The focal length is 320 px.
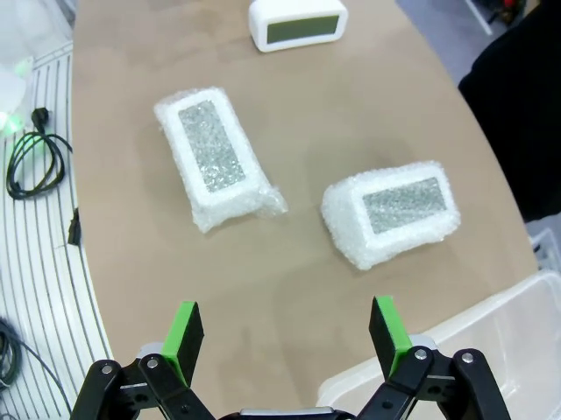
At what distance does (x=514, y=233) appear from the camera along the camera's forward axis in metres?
0.388

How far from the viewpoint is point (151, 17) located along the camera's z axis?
0.442 meters

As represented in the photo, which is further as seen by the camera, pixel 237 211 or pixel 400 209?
pixel 237 211

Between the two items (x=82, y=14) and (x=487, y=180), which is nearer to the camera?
(x=487, y=180)

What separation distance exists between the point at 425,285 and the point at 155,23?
1.868 ft

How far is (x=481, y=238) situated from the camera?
382mm

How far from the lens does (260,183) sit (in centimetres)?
32.0

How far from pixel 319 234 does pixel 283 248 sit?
0.044m

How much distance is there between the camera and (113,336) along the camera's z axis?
1.048 ft

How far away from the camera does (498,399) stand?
0.217ft

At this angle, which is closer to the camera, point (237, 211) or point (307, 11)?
point (237, 211)

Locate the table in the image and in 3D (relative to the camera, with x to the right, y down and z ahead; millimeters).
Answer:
(302, 131), at (28, -109, 400)

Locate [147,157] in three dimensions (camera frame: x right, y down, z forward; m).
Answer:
(-0.169, -0.076, 0.378)

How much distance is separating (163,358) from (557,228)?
85.14 inches

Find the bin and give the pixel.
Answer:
[478,350]

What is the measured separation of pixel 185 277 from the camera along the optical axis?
13.56 inches

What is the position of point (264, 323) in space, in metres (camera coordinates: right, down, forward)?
(-0.018, 0.117, 0.338)

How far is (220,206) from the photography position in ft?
1.034

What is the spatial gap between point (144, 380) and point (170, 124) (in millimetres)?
297
